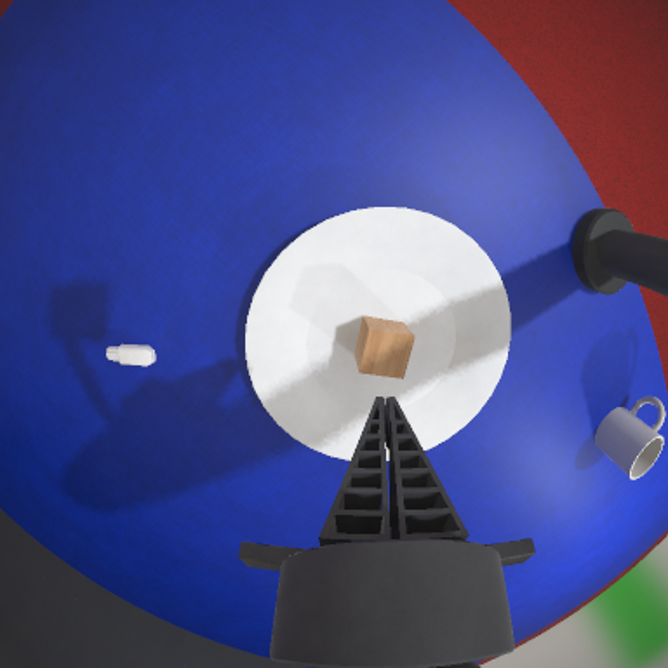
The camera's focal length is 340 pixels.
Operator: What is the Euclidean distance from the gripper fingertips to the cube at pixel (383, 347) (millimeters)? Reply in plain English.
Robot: Straight-line range from the fingertips to the cube at pixel (383, 347): 111 millimeters.
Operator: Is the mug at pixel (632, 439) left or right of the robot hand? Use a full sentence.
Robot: From the hand's current position, the mug at pixel (632, 439) is to the right.
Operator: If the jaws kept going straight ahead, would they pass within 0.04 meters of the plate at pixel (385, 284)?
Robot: yes
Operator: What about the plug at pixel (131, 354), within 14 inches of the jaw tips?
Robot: yes
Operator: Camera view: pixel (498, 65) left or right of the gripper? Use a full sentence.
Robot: Relative to the gripper, pixel (498, 65) is on the right.
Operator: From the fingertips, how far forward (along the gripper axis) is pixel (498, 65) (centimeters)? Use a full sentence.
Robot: The approach depth from the fingertips to pixel (498, 65) is about 22.1 centimeters.
